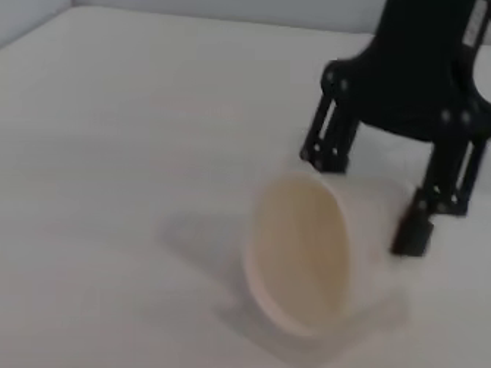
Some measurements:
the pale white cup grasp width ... 0.07 m
